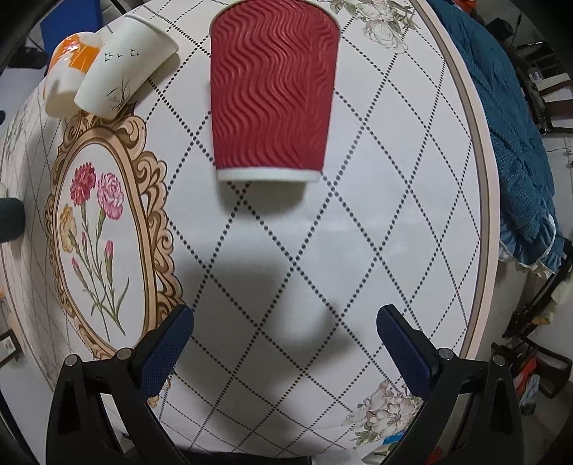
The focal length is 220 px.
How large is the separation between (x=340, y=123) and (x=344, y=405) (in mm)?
263

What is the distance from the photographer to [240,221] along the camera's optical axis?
15.0 centimetres

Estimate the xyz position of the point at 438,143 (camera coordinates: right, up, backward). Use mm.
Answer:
(133, 86, -141)

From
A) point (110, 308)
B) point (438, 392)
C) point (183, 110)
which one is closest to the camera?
point (438, 392)

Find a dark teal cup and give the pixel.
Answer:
(9, 218)

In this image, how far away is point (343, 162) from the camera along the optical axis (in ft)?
0.474

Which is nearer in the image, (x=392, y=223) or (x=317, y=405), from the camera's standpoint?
(x=392, y=223)

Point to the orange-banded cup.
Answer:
(68,72)

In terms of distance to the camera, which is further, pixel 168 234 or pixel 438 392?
pixel 168 234

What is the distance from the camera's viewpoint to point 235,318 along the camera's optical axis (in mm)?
163

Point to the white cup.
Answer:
[125,68]

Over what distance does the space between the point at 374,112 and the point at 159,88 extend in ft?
0.581

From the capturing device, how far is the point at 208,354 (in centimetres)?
16.9

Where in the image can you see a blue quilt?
[516, 125]

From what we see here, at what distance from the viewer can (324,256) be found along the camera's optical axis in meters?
0.155

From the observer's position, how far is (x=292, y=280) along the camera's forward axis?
0.517ft

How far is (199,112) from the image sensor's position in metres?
0.136

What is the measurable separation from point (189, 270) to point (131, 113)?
14.9 centimetres

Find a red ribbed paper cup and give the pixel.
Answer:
[272,97]

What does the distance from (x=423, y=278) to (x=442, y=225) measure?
49mm

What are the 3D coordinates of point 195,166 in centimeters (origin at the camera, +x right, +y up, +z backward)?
(-6.3, 5.6, -14.3)

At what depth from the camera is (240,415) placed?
7.18 inches
